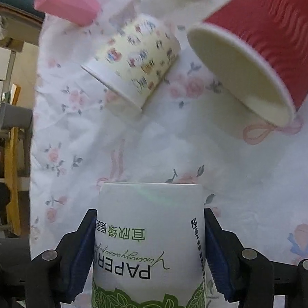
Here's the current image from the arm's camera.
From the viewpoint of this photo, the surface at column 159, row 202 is 85 mm away.
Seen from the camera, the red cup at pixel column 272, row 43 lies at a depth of 78 mm.
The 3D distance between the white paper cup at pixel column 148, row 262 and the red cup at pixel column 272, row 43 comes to 110 mm.
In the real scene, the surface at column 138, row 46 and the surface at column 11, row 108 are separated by 1501 mm, point to point.
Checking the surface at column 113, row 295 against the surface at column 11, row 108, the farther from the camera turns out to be the surface at column 11, row 108.
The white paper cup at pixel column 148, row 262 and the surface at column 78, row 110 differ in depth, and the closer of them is the white paper cup at pixel column 148, row 262.
